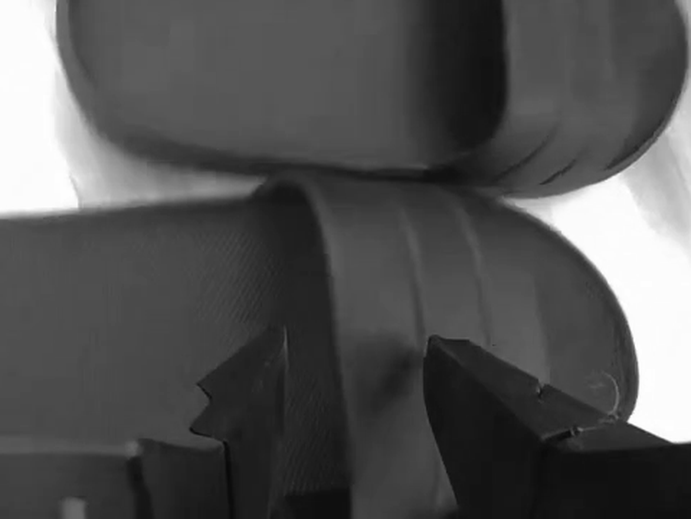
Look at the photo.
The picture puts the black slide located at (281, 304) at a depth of 13 centimeters.
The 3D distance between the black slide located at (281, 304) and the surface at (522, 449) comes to 8 centimeters.
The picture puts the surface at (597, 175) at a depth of 19 centimeters.
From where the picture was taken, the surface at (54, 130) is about 15 centimeters away.
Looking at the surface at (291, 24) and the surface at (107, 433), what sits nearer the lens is the surface at (107, 433).
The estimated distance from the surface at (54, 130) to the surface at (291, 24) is 9 centimeters.
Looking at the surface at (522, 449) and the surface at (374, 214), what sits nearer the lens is the surface at (522, 449).
